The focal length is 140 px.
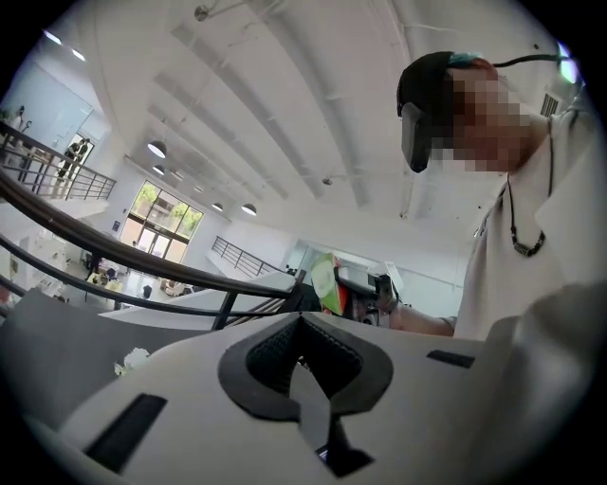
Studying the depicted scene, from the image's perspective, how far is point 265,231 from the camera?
5038 mm

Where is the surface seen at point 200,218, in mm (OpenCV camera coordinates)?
(-4381, -982, 5478)

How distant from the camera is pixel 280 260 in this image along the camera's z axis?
4.42m

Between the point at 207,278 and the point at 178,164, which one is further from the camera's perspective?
the point at 178,164

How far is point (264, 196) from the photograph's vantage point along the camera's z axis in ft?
17.10

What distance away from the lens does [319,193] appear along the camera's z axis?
4020mm

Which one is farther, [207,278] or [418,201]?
[418,201]

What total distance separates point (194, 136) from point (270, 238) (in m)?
3.90

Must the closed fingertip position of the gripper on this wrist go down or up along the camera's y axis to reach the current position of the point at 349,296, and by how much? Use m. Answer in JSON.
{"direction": "down", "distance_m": 0.035}

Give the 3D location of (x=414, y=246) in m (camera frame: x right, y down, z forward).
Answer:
(2.539, 0.133, 2.740)

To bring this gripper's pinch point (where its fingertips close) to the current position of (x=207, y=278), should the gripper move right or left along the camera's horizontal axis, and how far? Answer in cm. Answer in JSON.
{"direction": "left", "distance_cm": 43.0}

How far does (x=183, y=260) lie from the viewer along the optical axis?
194.36 inches

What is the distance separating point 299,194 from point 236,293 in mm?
4173

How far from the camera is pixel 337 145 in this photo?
205.3 cm

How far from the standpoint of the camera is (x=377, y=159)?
213.9 centimetres

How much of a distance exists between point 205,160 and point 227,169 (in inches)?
31.10

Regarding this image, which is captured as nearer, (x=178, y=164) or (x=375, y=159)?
(x=375, y=159)

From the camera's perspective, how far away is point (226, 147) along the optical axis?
10.382 feet

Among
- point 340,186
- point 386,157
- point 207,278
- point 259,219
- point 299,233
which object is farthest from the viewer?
point 259,219

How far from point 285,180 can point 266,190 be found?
99.2 cm

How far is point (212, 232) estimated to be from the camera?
574.6 centimetres

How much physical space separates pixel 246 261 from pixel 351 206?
13.017ft

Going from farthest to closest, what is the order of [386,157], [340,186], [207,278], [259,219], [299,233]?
[259,219] > [299,233] > [340,186] > [386,157] > [207,278]

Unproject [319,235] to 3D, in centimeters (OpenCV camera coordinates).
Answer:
(49.5, -15.5, 402.4)

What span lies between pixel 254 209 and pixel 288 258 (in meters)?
1.80

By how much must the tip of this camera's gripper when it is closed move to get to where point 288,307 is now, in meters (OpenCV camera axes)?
(-0.088, 0.366, 0.744)

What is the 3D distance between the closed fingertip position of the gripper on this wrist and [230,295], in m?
0.78
